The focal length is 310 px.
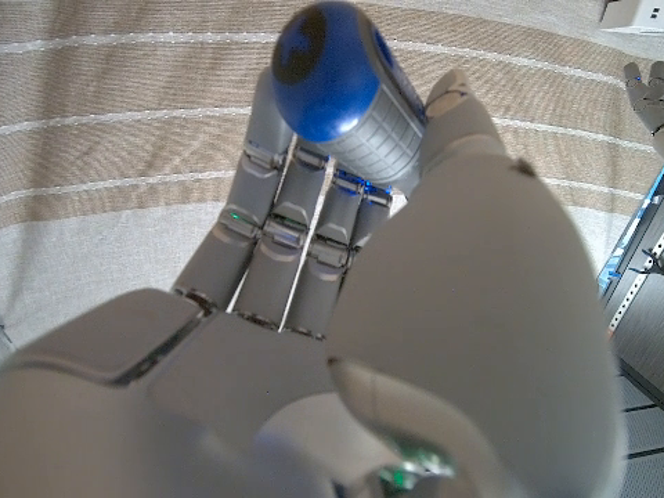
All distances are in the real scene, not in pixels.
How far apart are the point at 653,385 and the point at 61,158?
2715 millimetres

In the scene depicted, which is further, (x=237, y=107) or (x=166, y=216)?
(x=166, y=216)

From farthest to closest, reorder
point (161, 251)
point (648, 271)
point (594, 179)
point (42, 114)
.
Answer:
point (648, 271), point (594, 179), point (161, 251), point (42, 114)

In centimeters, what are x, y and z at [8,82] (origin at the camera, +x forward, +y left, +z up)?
(53.2, 52.9, 25.2)

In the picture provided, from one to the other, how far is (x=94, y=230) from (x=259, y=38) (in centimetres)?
48.1

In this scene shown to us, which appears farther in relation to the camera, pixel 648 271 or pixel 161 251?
pixel 648 271

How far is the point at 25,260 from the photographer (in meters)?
0.66

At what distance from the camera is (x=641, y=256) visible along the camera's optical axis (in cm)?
169.6

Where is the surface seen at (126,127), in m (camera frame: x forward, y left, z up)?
(0.579, 0.373, 0.202)

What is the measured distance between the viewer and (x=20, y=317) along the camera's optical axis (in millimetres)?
706

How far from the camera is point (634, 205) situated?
0.83 m

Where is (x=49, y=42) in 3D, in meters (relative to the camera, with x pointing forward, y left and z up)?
(0.518, 0.452, 0.305)

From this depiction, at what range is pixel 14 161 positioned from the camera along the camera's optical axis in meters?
0.58

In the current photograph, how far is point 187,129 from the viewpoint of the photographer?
59.4 centimetres

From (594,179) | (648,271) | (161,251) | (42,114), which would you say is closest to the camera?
(42,114)

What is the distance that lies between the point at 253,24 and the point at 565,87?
65.7cm

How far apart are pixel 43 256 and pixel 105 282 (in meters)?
0.12

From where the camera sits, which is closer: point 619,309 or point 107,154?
point 107,154

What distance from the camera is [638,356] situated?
68.53 inches

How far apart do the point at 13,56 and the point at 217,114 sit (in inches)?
12.17

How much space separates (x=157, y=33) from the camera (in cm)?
53.1

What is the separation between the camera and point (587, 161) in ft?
2.46

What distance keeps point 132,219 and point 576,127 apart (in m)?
1.00
